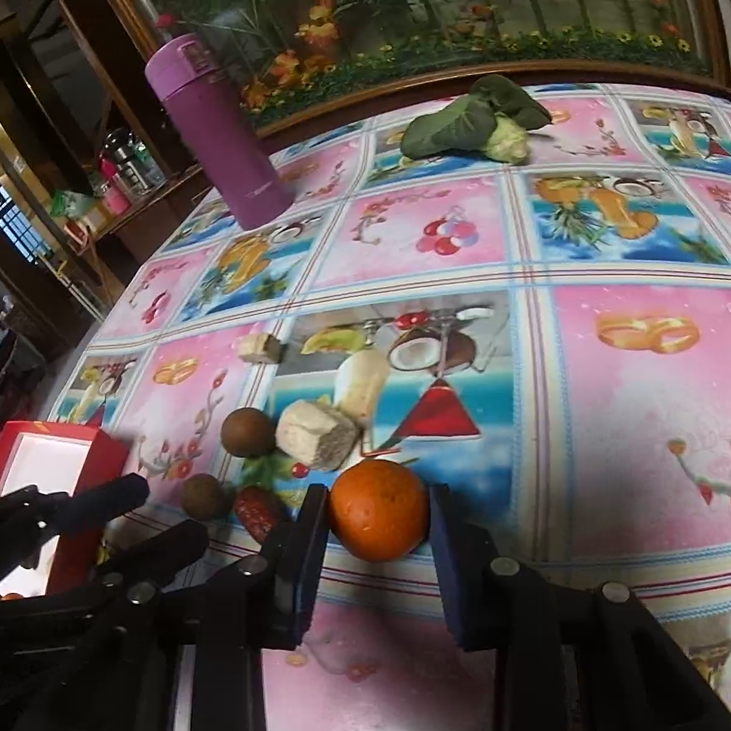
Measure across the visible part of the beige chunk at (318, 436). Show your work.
Actual size ≈ 3.1 cm
Edge pixels: (281, 415), (349, 453)
Size in the image = sqrt((349 - 281)^2 + (453 - 415)^2) = 78 px
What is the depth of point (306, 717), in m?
0.097
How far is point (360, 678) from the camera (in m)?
0.103
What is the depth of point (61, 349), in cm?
281.4
